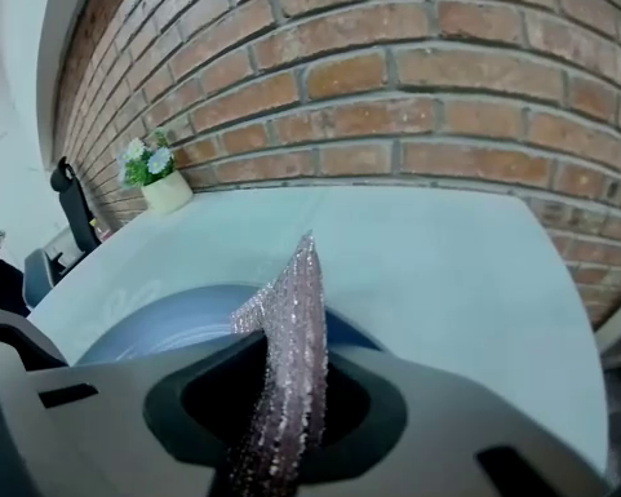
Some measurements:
Estimate the true distance between the spot at pixel (424, 318) and the spot at pixel (364, 242). [centimetres] No need to be exact.
9

the spot at pixel (147, 106) vs the spot at pixel (324, 84), which is further away
spot at pixel (147, 106)

Distance from the spot at pixel (406, 251) to the spot at pixel (285, 220) in centimetres? No need to be exact.
14

Find which of the spot at pixel (406, 251) and the spot at pixel (424, 318) lies farther from the camera.
spot at pixel (406, 251)

